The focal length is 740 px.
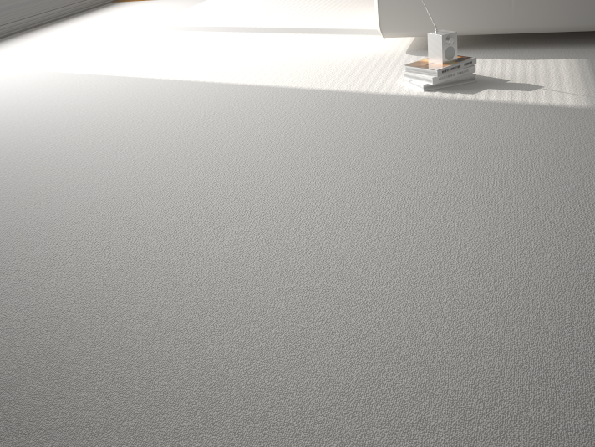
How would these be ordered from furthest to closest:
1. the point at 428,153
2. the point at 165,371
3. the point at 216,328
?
the point at 428,153 → the point at 216,328 → the point at 165,371

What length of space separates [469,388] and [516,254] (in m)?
0.53

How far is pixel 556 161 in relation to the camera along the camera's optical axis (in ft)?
7.57

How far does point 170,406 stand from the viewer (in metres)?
1.40

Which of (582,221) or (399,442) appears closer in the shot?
(399,442)

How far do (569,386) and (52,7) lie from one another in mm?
5816

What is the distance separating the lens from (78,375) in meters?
1.51

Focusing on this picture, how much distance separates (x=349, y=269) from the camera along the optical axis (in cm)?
180

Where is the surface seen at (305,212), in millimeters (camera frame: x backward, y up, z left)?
(-2125, 33, -23)

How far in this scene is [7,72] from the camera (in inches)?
171

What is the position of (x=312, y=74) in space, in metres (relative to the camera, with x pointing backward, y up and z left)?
(-3.61, 0.73, -0.07)

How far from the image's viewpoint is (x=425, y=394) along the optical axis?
1362 millimetres

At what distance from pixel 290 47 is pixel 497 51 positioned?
1.21 metres

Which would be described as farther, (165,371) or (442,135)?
(442,135)

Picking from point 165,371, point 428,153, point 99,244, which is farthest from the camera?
point 428,153

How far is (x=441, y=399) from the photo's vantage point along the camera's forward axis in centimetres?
135

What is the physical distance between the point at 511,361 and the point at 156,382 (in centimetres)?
68

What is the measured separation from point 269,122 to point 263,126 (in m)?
0.05

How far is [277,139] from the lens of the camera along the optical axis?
9.01ft

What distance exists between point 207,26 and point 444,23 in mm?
2098

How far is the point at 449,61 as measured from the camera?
3184 millimetres

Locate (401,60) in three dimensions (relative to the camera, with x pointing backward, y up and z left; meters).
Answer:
(-3.72, 0.83, -0.53)

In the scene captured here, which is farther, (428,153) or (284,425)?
(428,153)
